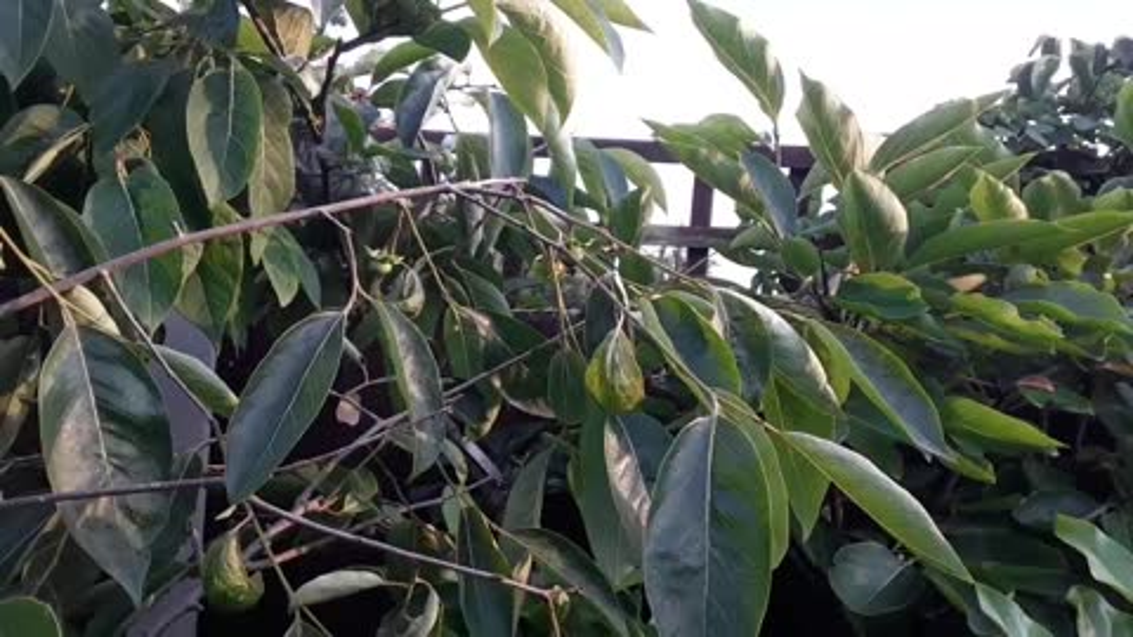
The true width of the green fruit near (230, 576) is 0.03 m.
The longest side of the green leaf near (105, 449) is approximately 0.14 m.
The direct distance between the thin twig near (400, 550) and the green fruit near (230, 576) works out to 0.10 m.
